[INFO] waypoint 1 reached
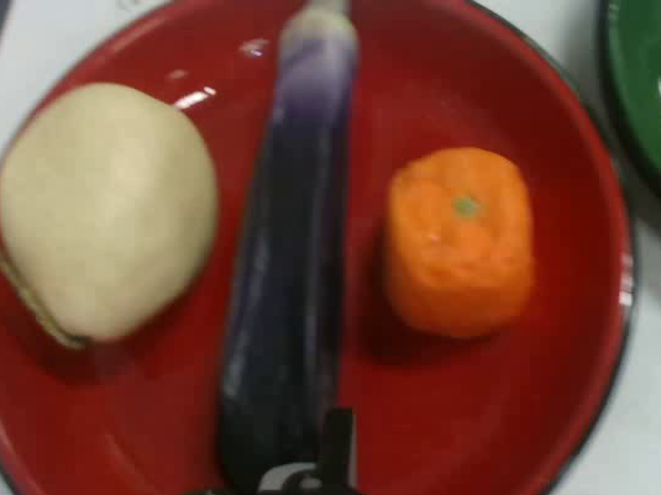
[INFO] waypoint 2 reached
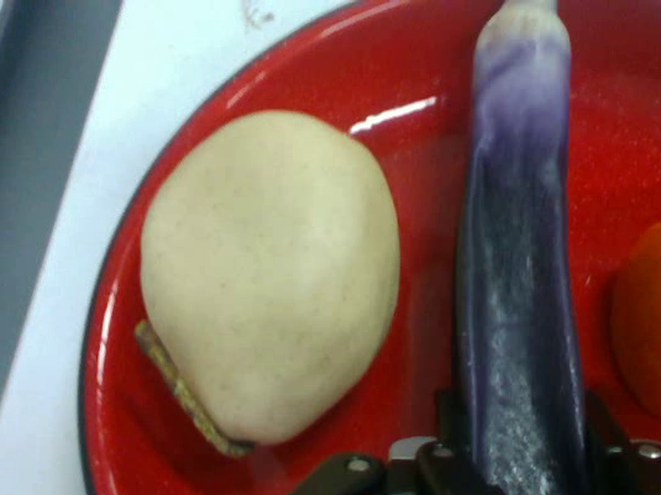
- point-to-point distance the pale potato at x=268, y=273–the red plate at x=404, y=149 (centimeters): 9.5
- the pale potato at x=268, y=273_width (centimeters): 7.8
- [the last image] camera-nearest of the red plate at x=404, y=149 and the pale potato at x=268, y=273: pale potato
